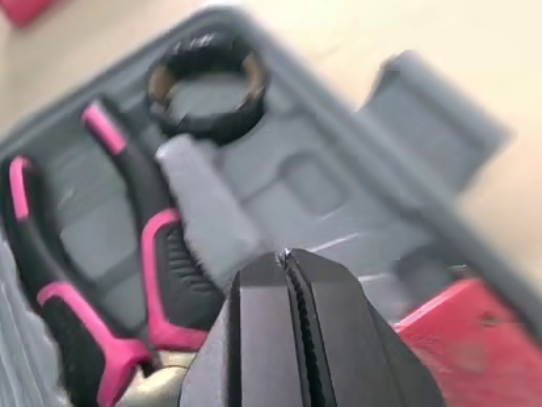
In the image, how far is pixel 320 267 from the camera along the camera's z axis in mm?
85

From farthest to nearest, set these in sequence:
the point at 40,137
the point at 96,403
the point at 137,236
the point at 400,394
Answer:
the point at 40,137, the point at 137,236, the point at 96,403, the point at 400,394

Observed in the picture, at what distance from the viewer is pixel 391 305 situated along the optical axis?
0.448 ft

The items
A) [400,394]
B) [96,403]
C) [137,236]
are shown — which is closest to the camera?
[400,394]

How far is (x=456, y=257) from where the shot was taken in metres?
0.138

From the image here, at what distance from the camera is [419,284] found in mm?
142

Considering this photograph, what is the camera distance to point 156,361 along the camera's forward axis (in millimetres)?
141

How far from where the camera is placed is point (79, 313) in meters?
0.149

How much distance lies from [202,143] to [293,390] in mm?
130

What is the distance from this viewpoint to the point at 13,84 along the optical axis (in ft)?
0.790

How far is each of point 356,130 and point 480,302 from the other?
6.1 centimetres

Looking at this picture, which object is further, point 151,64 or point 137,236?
point 151,64

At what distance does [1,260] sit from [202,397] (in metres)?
0.133

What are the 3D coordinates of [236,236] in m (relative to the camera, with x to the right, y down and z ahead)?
(-0.010, 0.010, 0.158)

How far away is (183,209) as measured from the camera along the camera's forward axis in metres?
0.162

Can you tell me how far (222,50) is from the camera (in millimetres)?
197

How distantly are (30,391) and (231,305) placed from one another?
99 millimetres

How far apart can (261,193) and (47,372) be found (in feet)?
0.276

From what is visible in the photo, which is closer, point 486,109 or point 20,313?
point 20,313

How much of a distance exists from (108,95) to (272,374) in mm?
159

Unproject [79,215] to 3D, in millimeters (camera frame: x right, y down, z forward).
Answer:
(-70, 4, 184)

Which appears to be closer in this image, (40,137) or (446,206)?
(446,206)

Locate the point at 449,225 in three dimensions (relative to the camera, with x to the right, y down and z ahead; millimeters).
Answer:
(46, 6, 138)
